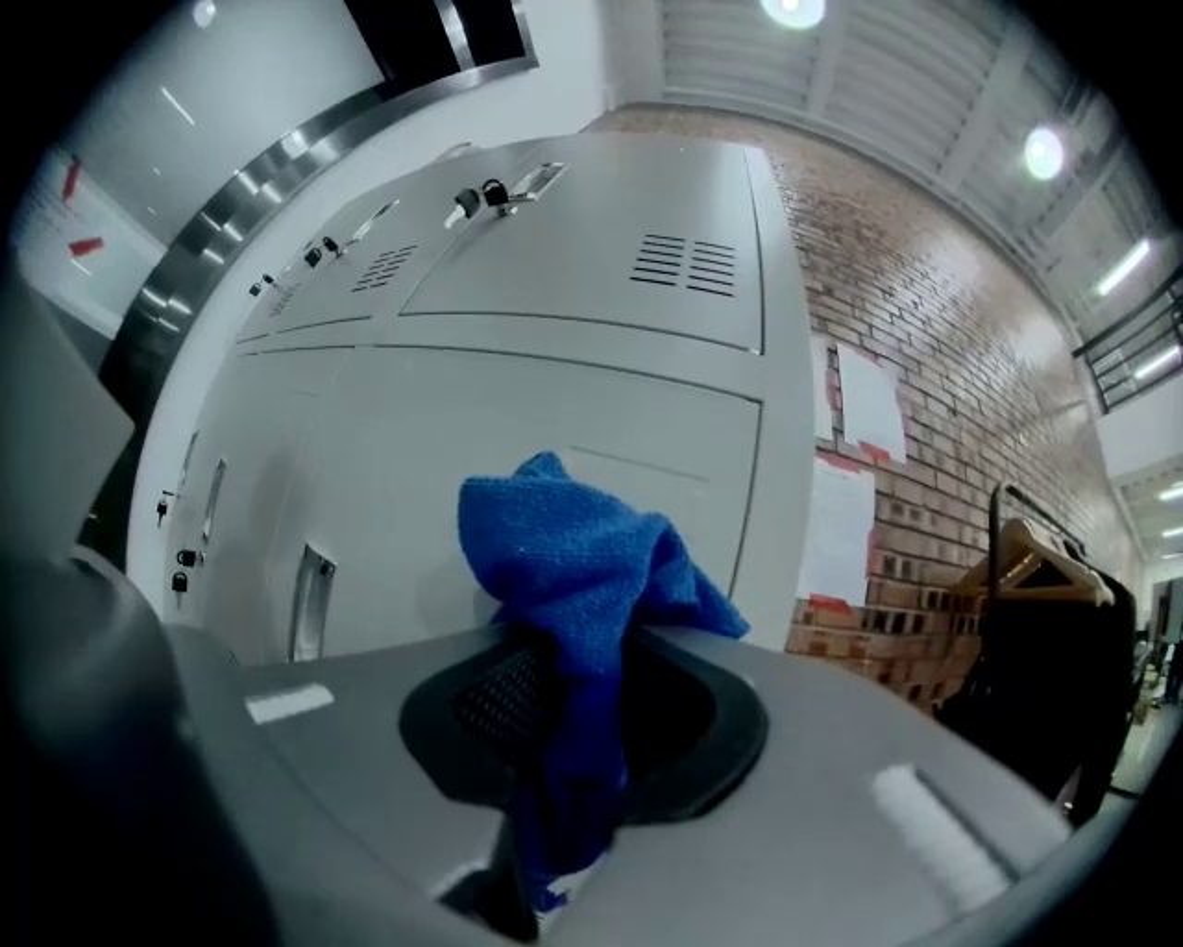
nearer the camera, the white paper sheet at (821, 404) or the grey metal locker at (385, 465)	the grey metal locker
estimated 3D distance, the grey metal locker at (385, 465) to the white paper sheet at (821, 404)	0.804 m
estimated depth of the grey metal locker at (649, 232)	0.169 m
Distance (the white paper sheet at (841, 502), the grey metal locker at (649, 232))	0.638 m
